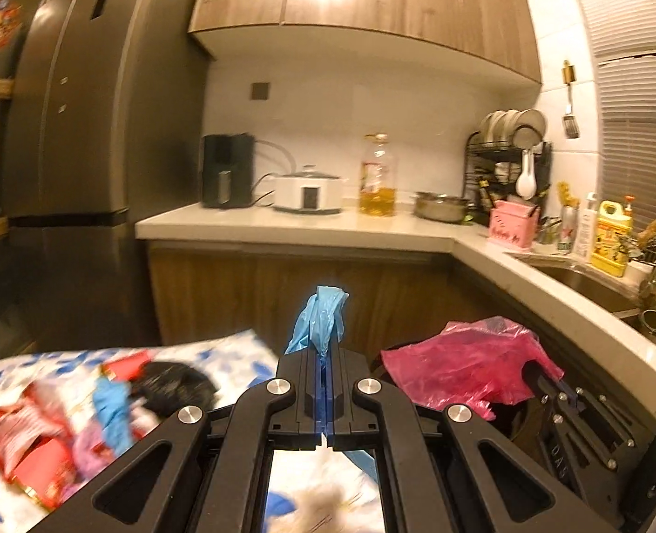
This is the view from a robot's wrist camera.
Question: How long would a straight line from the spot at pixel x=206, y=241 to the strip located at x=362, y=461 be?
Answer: Approx. 72.0 centimetres.

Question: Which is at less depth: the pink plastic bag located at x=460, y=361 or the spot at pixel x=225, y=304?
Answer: The pink plastic bag located at x=460, y=361.

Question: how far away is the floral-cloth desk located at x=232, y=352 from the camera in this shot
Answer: Approx. 50.1 centimetres.

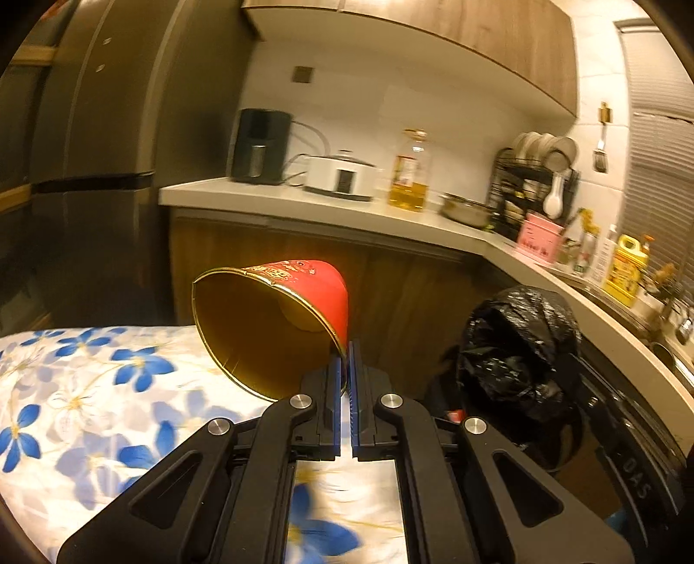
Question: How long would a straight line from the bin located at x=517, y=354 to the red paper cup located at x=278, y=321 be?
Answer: Approx. 15.0 centimetres.

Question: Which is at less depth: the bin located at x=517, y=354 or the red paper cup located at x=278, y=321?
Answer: The bin.

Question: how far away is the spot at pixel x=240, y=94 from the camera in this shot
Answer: Approx. 94.0 centimetres.

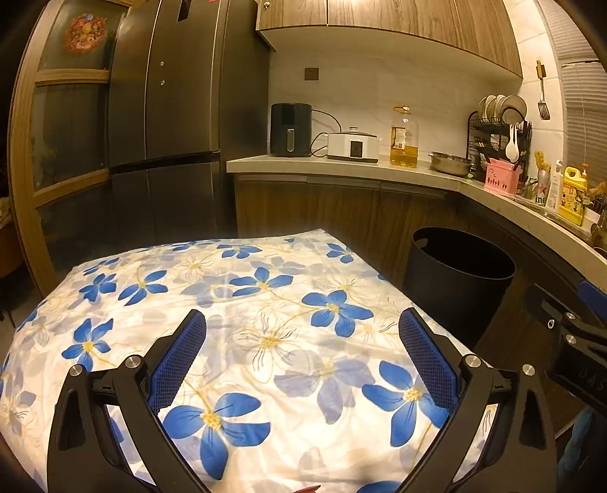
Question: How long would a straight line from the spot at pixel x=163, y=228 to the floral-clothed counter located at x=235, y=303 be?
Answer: Approx. 86.7 centimetres.

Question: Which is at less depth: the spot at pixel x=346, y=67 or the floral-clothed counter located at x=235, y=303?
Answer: The floral-clothed counter located at x=235, y=303.

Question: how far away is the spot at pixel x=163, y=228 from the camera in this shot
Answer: Approx. 96.6 centimetres.

